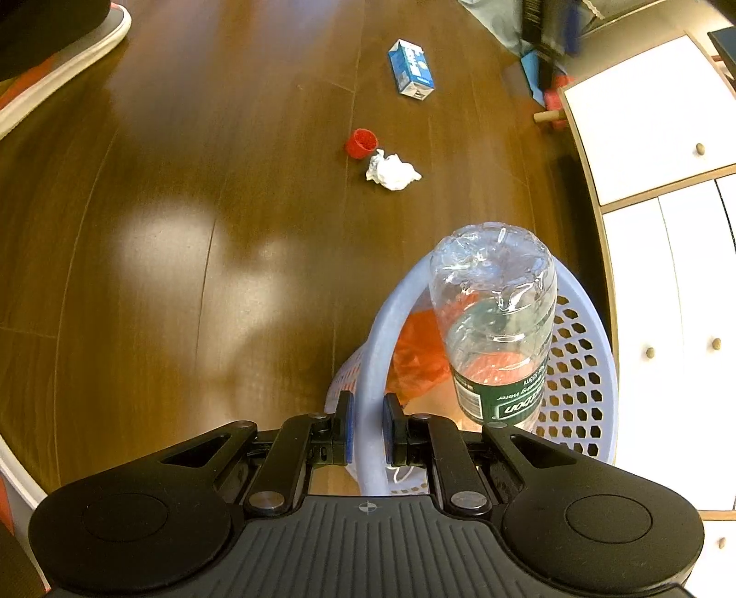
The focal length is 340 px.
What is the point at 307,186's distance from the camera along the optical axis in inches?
14.70

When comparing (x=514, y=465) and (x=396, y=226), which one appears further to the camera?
(x=396, y=226)

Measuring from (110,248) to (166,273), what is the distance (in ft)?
0.220

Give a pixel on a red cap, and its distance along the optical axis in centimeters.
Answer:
(361, 143), 41.4 centimeters

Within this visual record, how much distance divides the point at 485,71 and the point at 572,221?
45.8 cm

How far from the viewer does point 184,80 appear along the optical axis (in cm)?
29.8

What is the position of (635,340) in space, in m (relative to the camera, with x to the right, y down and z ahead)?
(0.517, 0.038, 0.513)

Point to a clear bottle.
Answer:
(498, 322)

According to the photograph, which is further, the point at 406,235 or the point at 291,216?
the point at 406,235

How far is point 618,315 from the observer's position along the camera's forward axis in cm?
55.0

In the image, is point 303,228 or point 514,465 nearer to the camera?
point 514,465

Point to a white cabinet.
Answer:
[667, 207]

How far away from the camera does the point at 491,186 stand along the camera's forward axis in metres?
0.566

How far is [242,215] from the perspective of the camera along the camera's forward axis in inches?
12.99

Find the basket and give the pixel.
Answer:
(375,339)

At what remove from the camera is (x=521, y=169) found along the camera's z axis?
64.7cm

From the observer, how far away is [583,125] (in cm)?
60.8

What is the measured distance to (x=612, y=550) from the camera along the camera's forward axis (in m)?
0.033

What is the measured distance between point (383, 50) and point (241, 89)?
12.25 inches

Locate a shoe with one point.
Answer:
[64, 68]

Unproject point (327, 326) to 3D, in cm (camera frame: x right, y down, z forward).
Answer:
(-4.5, 0.7, 36.8)

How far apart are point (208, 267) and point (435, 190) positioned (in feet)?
1.134

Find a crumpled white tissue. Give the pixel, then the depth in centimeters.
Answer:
(391, 169), 41.1 centimeters
